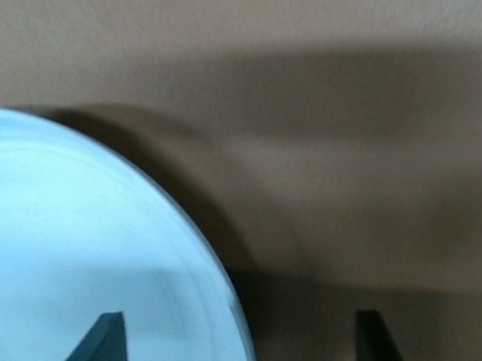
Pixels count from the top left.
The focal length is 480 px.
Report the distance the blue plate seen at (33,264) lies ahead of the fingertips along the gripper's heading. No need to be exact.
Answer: 2 in along the approach axis.
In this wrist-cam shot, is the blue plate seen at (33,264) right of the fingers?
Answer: no
